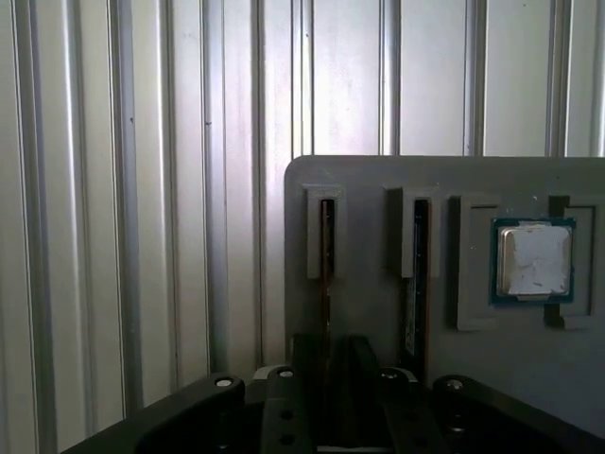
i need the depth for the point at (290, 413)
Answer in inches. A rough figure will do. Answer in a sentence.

The point at (290, 413) is at a depth of 4 in.

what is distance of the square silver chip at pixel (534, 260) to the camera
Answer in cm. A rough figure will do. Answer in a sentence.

The square silver chip at pixel (534, 260) sits 15 cm from the camera.

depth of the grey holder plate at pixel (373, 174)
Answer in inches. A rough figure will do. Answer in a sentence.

From where the picture was taken, the grey holder plate at pixel (373, 174) is about 6 in away.

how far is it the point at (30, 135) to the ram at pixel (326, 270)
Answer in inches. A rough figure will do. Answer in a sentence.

The estimated distance from the ram at pixel (326, 270) to the point at (30, 135) is 6 in.

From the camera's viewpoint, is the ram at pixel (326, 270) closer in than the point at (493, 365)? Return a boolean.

True

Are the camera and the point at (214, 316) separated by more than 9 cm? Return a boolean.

True

